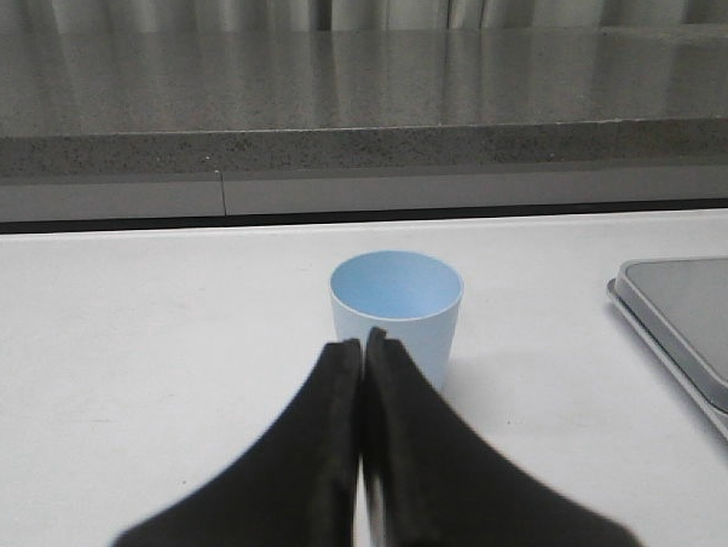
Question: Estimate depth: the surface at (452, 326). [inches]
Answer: 13.2 in

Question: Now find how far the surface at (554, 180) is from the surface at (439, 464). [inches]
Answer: 22.0 in

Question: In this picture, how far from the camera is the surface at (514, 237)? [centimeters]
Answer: 55.5 cm

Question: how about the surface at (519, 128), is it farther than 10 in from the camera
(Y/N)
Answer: Y

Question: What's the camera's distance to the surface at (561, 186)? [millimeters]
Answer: 595 mm

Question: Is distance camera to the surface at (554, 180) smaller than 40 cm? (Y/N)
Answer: N

